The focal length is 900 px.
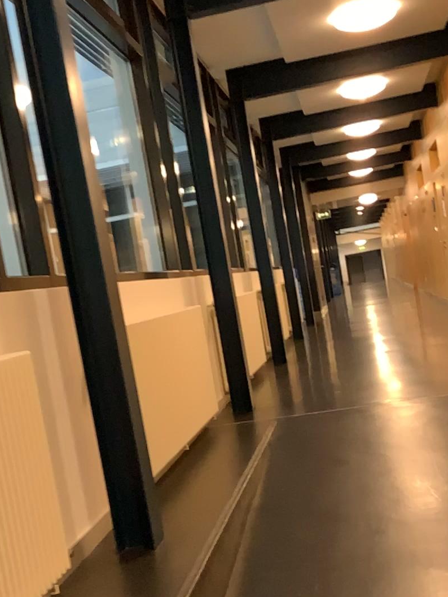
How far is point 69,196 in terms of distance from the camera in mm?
3402

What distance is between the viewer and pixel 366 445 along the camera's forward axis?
4934mm

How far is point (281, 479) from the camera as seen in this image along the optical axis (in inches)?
181

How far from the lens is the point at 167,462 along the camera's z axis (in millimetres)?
4413

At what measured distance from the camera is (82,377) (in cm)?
348

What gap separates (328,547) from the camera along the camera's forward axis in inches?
143

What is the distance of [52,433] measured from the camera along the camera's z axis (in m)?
3.35

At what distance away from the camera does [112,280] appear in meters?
3.51

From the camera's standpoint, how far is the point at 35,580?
8.70 feet
